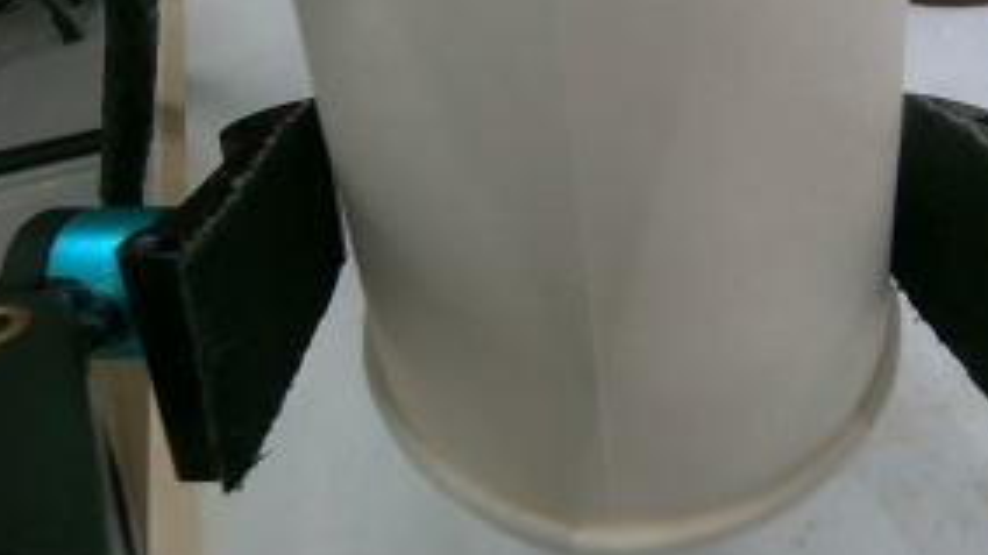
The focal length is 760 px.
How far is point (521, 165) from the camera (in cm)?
7.0
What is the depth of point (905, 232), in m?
0.10
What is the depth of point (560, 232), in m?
0.07
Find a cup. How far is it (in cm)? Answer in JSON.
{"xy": [598, 155], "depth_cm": 6.8}
